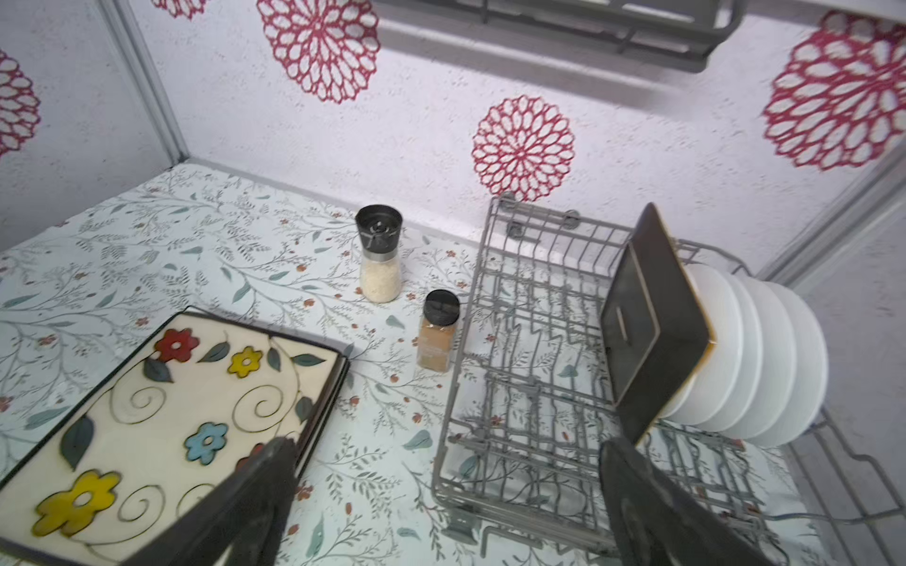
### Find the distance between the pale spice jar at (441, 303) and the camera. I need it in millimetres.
365 mm

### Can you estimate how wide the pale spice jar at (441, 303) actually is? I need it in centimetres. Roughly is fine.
4 cm

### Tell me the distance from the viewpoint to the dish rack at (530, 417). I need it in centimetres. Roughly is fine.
39 cm

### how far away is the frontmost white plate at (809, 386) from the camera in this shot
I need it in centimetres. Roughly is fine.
30 cm

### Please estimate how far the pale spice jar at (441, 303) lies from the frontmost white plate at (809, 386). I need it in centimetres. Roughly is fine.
36 cm

